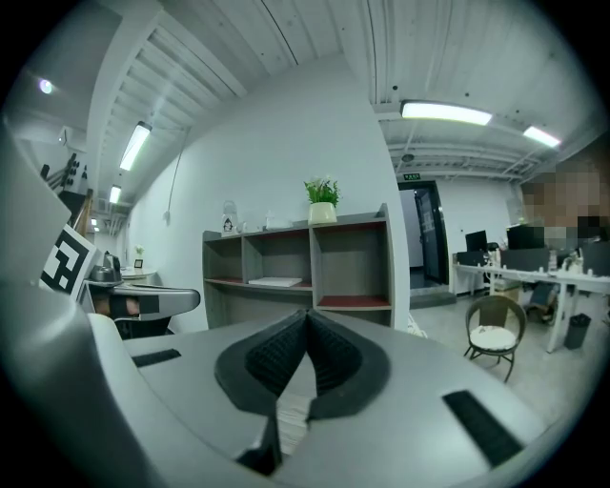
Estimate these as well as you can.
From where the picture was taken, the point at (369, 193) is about 0.55 metres away.
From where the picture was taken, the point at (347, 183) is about 0.58 metres away.
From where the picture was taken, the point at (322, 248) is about 0.59 metres away.
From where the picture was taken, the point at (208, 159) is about 0.97 metres away.
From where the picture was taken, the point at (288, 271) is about 0.64 metres away.
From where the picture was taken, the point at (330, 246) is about 0.58 metres away.
